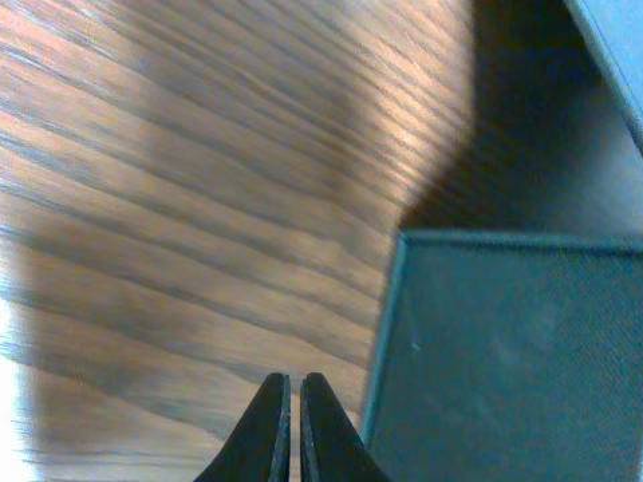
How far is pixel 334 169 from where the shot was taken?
14.1 cm

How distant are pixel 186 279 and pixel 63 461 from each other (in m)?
0.055

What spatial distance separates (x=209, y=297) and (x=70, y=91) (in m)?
0.063

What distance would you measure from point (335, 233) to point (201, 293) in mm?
48

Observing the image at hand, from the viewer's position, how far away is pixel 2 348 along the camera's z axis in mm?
96

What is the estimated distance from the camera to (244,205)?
0.413ft

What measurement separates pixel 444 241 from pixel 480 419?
0.053 metres

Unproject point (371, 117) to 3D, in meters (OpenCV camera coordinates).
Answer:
(0.017, -0.042, 0.148)

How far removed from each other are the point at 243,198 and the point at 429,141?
0.076 metres

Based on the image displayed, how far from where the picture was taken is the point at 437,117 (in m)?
0.164

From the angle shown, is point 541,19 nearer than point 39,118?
No

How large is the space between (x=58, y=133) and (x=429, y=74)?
4.86 inches

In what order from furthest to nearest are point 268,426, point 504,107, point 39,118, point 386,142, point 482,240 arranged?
point 504,107
point 386,142
point 482,240
point 39,118
point 268,426

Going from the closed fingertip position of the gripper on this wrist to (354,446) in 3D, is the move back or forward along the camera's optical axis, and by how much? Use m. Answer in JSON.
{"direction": "back", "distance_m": 0.032}

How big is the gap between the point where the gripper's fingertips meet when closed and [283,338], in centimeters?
4.1

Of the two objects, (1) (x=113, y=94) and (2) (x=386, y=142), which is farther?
(2) (x=386, y=142)

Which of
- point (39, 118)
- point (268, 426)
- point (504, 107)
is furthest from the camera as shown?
point (504, 107)

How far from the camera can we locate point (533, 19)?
0.189 meters

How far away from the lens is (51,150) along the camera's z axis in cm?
9.9

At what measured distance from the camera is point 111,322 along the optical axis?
0.356 feet

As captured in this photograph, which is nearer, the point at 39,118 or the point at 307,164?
the point at 39,118

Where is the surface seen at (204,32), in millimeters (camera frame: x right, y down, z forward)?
(-32, -57, 117)

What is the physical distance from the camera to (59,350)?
0.103m

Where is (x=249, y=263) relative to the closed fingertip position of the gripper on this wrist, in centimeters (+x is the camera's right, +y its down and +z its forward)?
(-1.4, -2.7, 3.3)

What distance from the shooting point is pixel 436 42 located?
0.529 ft

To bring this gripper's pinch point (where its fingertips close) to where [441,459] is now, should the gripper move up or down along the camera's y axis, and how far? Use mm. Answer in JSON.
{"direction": "down", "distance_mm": 29}

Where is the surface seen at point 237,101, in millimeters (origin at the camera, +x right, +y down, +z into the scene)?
(-24, -40, 123)
